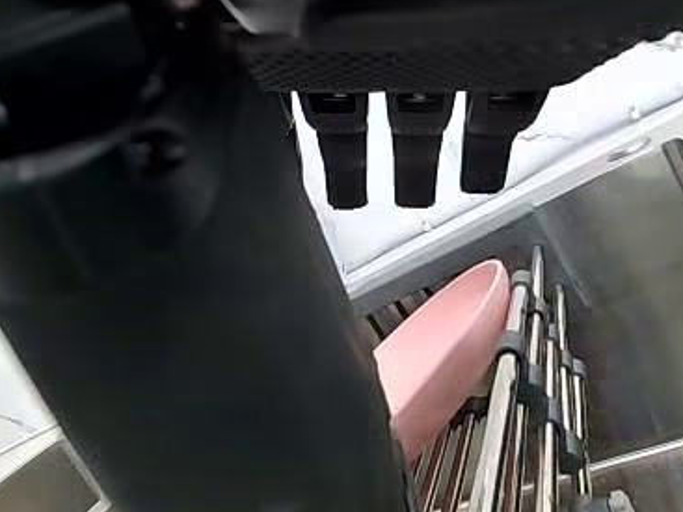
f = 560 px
Input: Find the depth of the spot at (x=6, y=67). [m] A rough figure will do.
Output: 0.05
Input: How do the spot at (x=354, y=399) and the spot at (x=657, y=278) compare, which is closer to the camera?
Output: spot at (x=354, y=399)
Input: What distance separates the spot at (x=659, y=174) from the camera? [m] A rough figure will do.
Output: 0.34
Input: Which is closer: the spot at (x=328, y=317), the spot at (x=598, y=226)?
Output: spot at (x=328, y=317)
